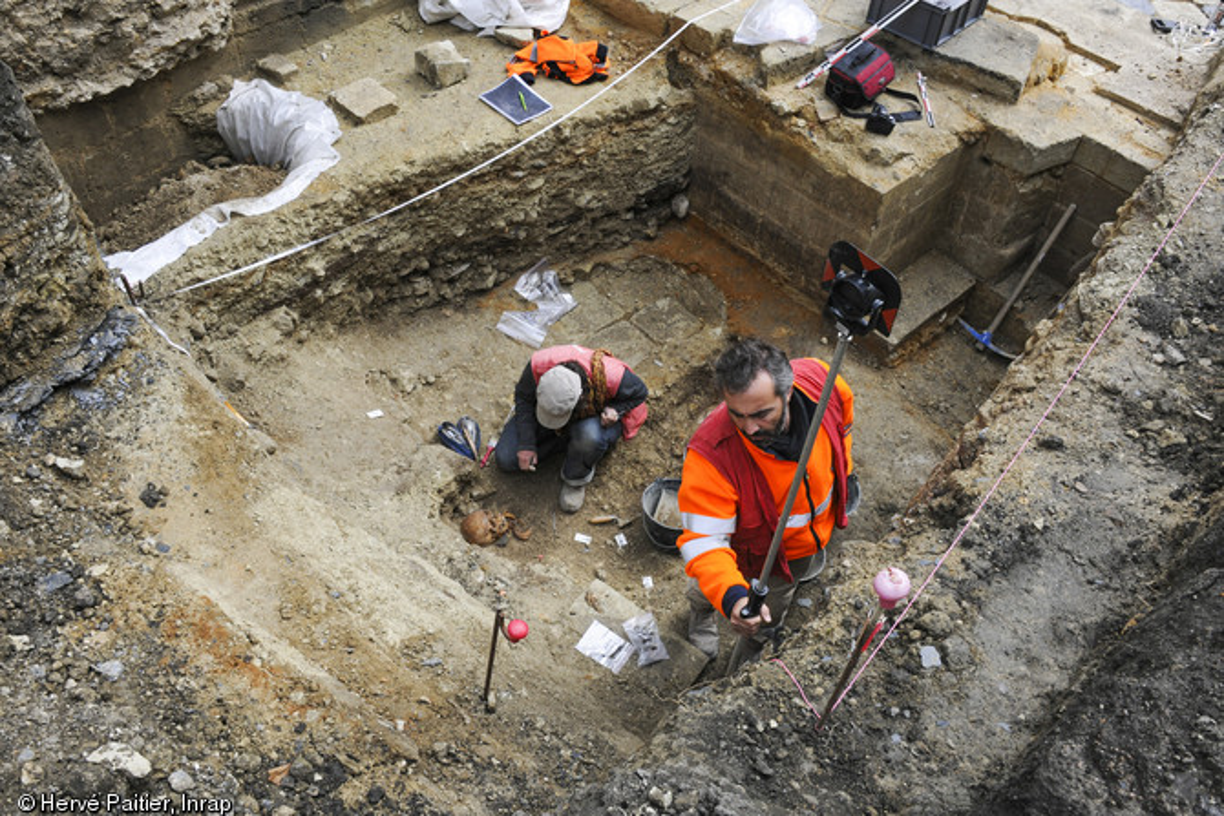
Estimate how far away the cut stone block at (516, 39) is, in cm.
694.5
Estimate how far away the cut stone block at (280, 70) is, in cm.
659.8
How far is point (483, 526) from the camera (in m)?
5.613
